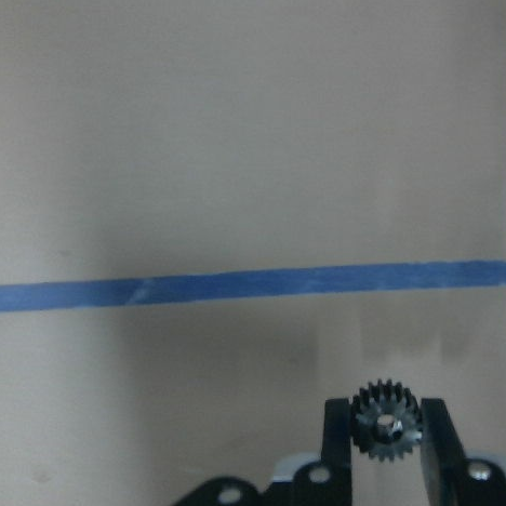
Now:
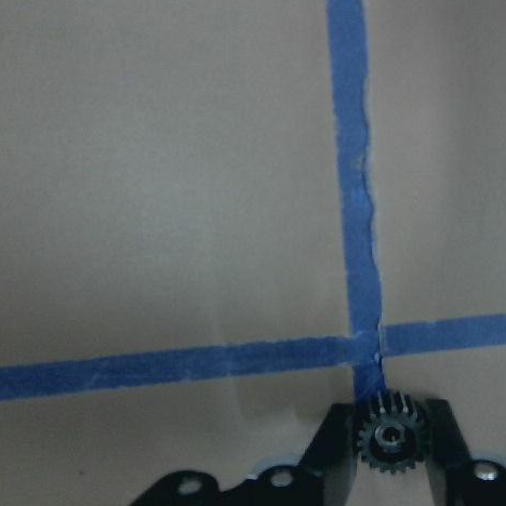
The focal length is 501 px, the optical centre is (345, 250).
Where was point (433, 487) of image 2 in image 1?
on the gripper
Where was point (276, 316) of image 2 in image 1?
[454, 241]
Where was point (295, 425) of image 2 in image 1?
[464, 336]
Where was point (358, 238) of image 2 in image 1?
out of view
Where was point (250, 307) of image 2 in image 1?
[434, 233]
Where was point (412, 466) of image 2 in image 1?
on the gripper
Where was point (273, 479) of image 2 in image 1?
on the gripper
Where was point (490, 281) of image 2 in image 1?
out of view
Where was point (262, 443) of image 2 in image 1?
[433, 347]
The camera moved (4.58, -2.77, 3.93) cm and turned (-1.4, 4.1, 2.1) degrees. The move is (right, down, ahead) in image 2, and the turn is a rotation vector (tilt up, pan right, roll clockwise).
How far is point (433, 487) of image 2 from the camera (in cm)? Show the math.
In image 1: it moves with the camera, so can't triangulate
Depth by eye ≈ 10.8 cm
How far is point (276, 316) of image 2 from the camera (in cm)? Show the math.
In image 1: (454, 241)
Lens distortion: small
Corrected for the turn = (454, 241) rotated by (1.4, -4.1, -2.1) degrees = (416, 226)
Shift in x = 416 - 276 = 140 px
Pixels from centre = 416 - 345 = 71 px
Depth = (focal length · move right - pixels from centre · move ahead) / shift = (501 · 4.58 - 71 · 3.93) / 140 = (2294.58 - 279.03) / 140 = 2015.55 / 140 = 14.4 cm
